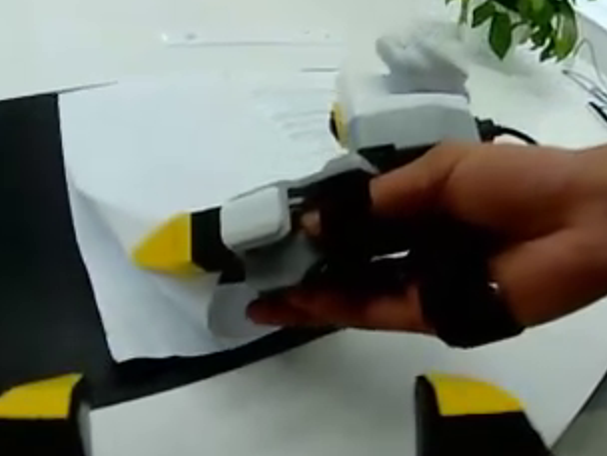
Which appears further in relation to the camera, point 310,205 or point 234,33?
point 234,33

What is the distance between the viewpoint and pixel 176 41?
0.500 m

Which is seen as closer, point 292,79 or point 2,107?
point 2,107

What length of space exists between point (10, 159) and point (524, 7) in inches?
33.73

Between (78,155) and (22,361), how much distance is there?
7.16 inches

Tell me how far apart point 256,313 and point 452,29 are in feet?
3.339

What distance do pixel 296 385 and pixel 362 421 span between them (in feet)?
0.142

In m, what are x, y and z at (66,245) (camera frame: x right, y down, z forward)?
(-0.153, 0.014, 0.244)

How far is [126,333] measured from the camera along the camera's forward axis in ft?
0.705

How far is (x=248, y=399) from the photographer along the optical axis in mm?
212

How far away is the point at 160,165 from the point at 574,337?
0.378 m

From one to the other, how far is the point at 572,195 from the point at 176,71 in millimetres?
426

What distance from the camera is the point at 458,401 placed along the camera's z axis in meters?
0.096

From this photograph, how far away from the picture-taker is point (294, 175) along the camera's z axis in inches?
13.41

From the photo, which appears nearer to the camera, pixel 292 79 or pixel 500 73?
pixel 292 79

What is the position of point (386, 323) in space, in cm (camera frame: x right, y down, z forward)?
(3.9, 4.4, 19.0)

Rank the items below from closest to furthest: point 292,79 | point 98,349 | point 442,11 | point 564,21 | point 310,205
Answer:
point 310,205 → point 98,349 → point 292,79 → point 564,21 → point 442,11

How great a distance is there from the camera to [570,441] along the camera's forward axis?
230 mm

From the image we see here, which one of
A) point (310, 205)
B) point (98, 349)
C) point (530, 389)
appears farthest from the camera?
point (530, 389)

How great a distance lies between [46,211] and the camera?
257 mm

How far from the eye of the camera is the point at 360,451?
20.6 cm

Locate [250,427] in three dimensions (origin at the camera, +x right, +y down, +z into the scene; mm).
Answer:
(-25, 104, 201)

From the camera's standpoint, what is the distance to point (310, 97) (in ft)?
1.455
